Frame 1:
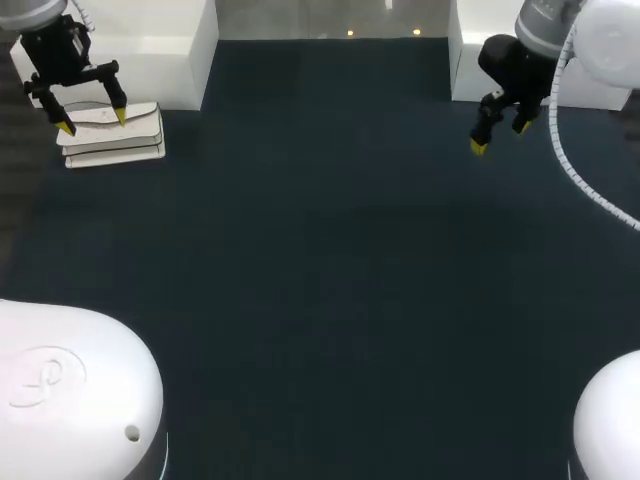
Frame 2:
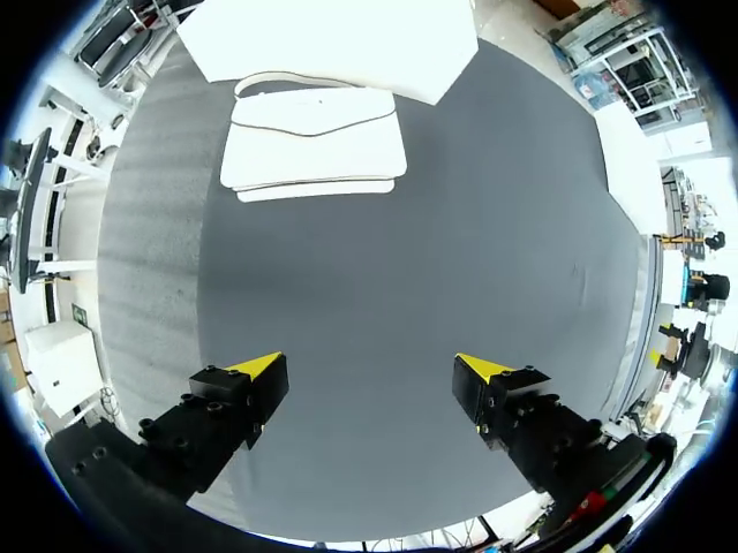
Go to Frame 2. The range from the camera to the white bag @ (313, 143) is 22 cm.
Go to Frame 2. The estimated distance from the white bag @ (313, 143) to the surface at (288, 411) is 35 cm.
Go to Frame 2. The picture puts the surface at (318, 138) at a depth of 22 cm.
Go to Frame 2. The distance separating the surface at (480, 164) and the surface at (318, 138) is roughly 25 cm.
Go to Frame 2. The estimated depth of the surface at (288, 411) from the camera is 30 cm.
